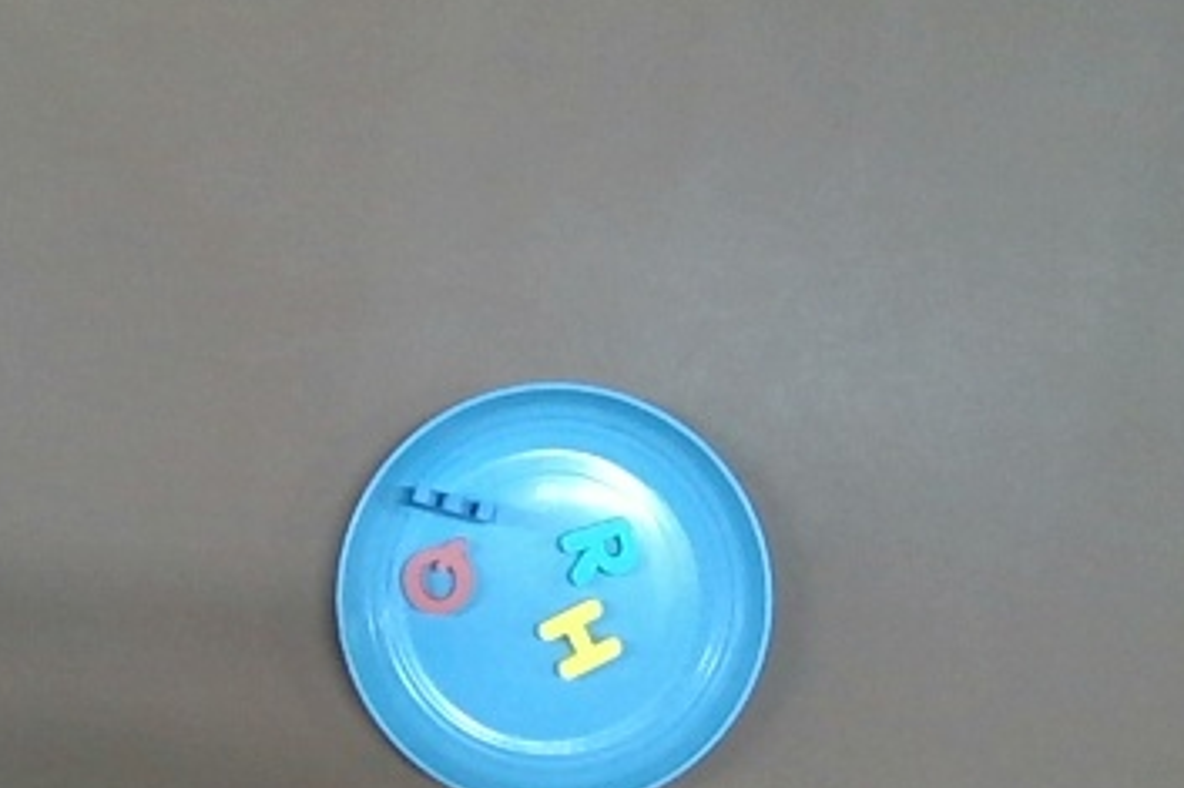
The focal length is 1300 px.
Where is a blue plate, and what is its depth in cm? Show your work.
Position in the image: (551, 565)
Opposite edges: (337, 598), (769, 598)
Size in pixels = 769 − 337 = 432 px
Real size ≈ 19.7 cm
Depth = focal length × real size ÷ size in pixels = 1300 × 19.7 ÷ 432 = 59.3 cm
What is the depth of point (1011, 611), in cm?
60.1
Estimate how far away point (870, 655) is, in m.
0.607
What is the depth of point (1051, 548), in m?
0.597
